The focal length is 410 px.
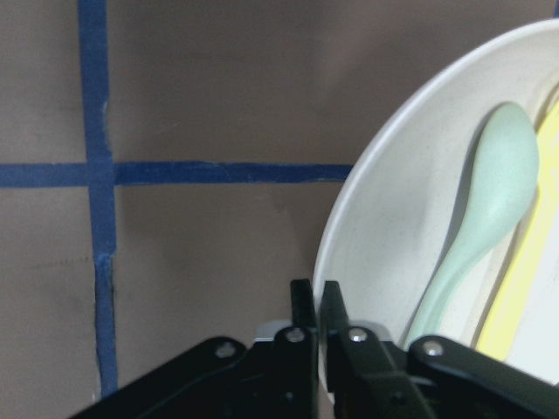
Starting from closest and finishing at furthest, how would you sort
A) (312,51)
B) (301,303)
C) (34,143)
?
(301,303) < (34,143) < (312,51)

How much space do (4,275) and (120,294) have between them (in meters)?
0.047

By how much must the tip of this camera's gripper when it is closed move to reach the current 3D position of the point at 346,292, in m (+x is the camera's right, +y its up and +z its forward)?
(0.013, 0.004, 0.010)

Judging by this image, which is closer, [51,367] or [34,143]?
[34,143]

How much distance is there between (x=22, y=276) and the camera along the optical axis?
0.175 meters

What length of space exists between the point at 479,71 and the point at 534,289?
139 mm

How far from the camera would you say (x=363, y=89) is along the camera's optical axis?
8.06 inches

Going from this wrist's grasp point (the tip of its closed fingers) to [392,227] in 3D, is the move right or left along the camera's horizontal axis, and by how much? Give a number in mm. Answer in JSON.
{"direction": "right", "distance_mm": 32}

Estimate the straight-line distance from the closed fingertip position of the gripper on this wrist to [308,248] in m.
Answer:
0.064

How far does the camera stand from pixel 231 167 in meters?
0.193

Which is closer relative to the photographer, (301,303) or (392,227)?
(301,303)

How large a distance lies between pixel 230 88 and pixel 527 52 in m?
0.120

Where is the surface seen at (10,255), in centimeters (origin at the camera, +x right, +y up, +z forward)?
(-11.6, -2.0, 17.1)

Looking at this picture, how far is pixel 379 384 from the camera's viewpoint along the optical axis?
0.277 ft

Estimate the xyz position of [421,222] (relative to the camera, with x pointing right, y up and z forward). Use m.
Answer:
(0.058, -0.006, 0.176)

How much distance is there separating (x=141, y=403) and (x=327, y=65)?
0.162 metres

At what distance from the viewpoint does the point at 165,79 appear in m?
0.172

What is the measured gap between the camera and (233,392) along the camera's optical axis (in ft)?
0.337

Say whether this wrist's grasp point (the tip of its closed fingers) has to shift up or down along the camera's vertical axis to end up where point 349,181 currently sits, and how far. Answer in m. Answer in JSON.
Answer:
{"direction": "up", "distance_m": 0.048}

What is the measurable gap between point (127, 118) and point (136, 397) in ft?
0.391

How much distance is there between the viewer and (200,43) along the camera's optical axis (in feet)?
0.565

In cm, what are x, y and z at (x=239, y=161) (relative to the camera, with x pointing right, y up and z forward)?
(-2.2, 2.2, 19.3)

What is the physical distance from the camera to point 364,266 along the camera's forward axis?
0.559ft

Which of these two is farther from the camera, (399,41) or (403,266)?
(399,41)

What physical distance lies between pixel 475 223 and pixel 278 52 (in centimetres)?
11.5

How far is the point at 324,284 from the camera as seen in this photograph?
0.147 metres

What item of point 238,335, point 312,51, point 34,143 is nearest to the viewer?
point 34,143
